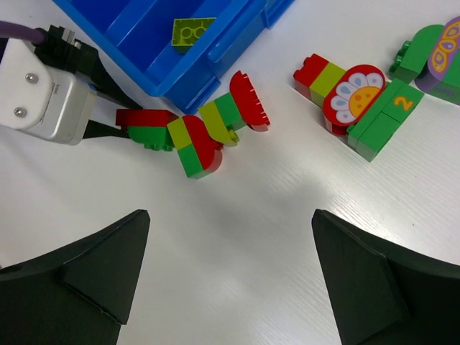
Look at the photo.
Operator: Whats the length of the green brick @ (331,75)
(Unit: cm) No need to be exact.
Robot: 4 cm
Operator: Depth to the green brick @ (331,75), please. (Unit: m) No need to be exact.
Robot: 0.27 m
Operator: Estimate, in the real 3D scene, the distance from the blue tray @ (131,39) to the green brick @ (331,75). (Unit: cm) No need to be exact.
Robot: 21 cm
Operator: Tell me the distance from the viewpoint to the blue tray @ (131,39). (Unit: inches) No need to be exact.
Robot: 12 in
